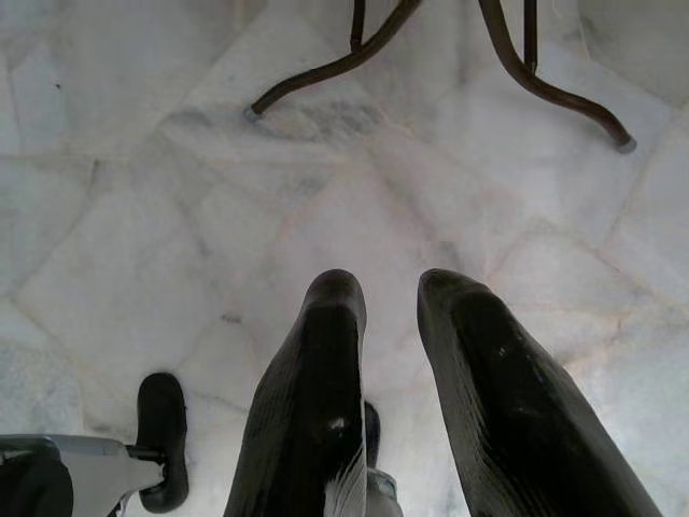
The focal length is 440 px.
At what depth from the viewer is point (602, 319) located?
657 millimetres

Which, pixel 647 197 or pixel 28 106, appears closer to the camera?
pixel 647 197

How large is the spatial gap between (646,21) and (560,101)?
0.36 metres

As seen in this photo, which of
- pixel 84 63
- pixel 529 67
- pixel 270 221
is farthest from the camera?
pixel 84 63

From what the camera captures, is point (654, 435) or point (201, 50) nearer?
point (654, 435)

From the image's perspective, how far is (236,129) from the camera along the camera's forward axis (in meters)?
0.78

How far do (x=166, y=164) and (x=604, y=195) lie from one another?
74.2cm

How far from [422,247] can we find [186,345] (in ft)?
1.33

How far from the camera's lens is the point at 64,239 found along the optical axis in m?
0.75

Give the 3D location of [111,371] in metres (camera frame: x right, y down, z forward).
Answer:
(-0.369, 0.185, 0.692)

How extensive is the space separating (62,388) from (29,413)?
0.205 ft

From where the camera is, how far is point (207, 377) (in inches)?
26.65

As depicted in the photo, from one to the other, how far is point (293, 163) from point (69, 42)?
553mm

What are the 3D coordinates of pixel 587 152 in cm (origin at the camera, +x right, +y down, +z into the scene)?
(40.3, -17.0, 71.7)

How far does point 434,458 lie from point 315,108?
59.8cm

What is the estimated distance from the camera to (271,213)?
730mm

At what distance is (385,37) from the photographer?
57.4cm

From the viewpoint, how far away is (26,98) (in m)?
0.85

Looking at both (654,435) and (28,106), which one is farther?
(28,106)

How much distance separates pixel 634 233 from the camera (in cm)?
68.3

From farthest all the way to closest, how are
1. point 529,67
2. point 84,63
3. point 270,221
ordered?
point 84,63 → point 270,221 → point 529,67

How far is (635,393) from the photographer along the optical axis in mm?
631

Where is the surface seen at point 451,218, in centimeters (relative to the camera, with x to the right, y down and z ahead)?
(17.5, -6.0, 70.6)
